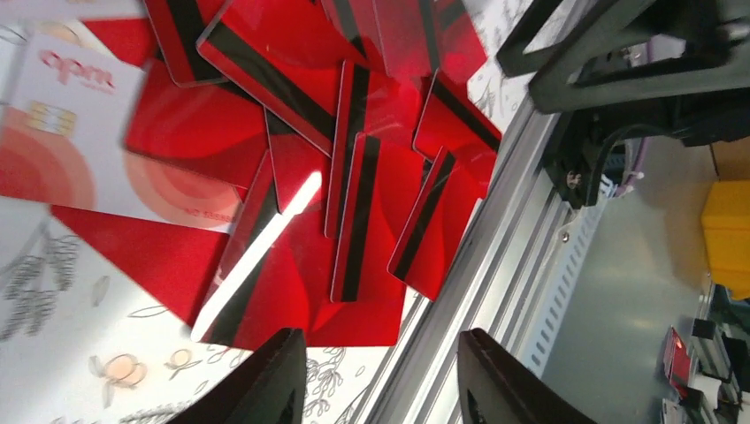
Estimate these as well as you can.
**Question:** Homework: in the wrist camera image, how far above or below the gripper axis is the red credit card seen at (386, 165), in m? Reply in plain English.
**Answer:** Looks like 0.006 m up.

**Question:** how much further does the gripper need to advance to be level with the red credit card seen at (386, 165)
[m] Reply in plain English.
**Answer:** Still 0.126 m.

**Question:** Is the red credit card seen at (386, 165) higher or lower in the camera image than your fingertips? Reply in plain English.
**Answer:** In the camera image, the red credit card seen at (386, 165) appears higher than the fingertips.

